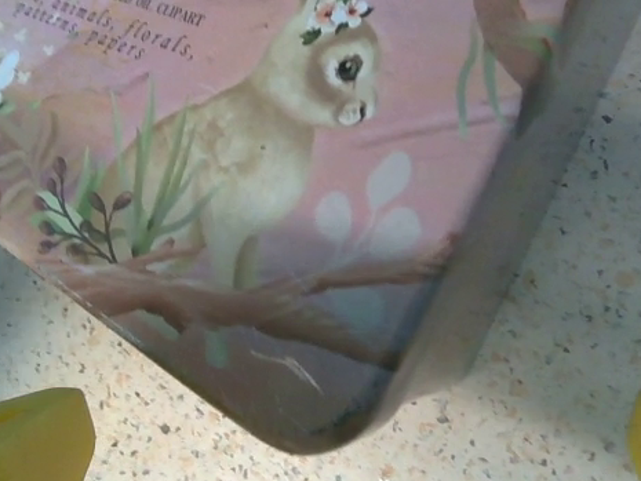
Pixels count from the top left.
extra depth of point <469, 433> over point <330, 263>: 6.6 cm
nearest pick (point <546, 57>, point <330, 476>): Point <546, 57>
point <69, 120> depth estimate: 11.2 cm
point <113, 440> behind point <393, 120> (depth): 12.0 cm
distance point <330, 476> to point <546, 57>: 13.6 cm
